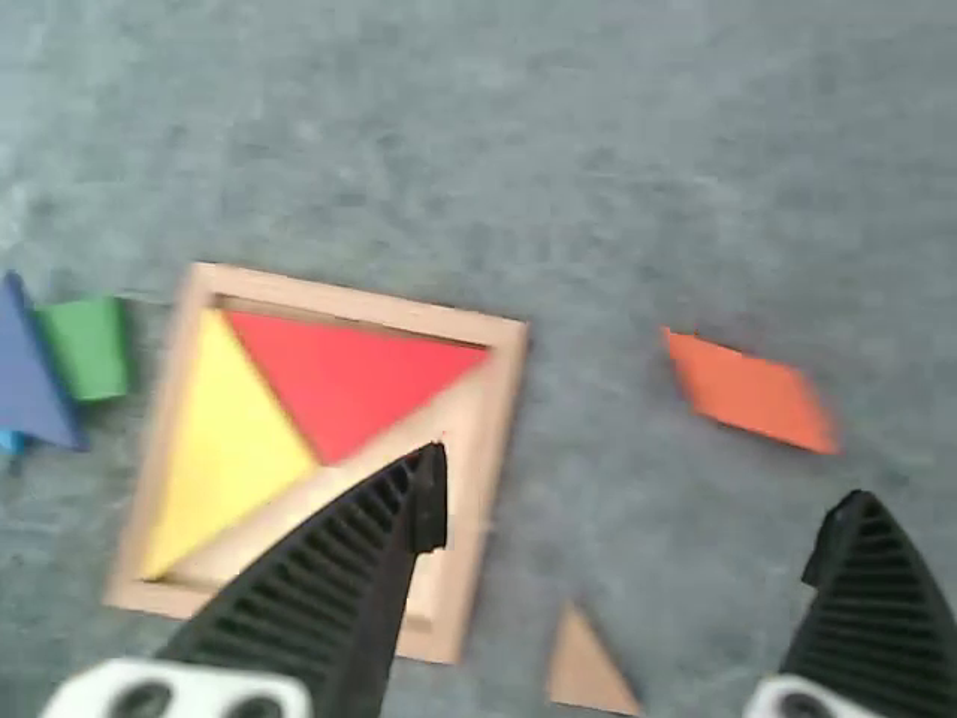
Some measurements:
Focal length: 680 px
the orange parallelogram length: 2.5 inches.
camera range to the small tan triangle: 9.6 inches.
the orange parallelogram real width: 1.1 inches.
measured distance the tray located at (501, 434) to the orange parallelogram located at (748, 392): 3.6 inches.
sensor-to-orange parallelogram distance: 9.7 inches.
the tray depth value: 9.7 inches.
